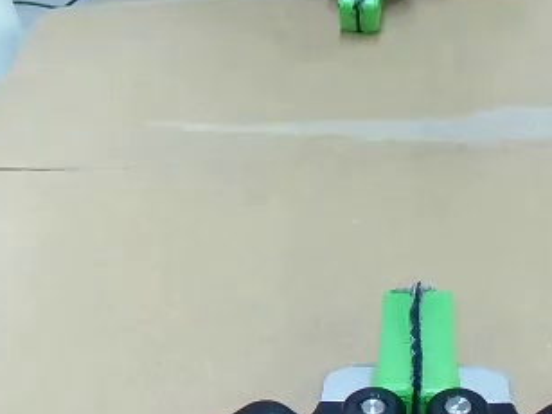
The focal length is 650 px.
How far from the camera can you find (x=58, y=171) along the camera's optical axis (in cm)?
22.2

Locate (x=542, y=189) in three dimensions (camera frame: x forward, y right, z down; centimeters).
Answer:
(19.2, 8.3, -0.5)

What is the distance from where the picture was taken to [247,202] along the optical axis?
20.7cm

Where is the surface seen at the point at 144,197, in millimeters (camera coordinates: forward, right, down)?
(213, -43, -3)

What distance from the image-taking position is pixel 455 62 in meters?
0.245

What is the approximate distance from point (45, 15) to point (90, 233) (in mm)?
173

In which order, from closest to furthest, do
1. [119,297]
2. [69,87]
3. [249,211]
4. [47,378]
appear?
[47,378]
[119,297]
[249,211]
[69,87]

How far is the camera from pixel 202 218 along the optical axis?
0.205 m

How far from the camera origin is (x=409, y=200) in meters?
0.198

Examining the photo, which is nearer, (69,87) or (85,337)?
(85,337)

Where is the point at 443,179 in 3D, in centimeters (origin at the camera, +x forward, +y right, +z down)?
(20.3, 5.3, -0.9)

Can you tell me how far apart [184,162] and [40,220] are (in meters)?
0.053

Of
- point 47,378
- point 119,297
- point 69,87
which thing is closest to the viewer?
point 47,378

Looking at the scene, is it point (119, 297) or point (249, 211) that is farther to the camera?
point (249, 211)

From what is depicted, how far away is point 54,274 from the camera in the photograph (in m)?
0.186

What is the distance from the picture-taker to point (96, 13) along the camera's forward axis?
1.021 ft

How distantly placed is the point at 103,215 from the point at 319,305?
0.076m

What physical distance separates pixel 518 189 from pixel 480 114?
0.039 m

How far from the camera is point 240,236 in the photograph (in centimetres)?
19.8

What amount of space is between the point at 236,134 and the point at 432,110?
0.232 feet

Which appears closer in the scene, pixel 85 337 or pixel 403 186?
pixel 85 337

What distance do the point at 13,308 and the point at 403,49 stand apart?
6.92 inches

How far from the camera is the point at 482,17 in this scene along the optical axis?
0.266 metres
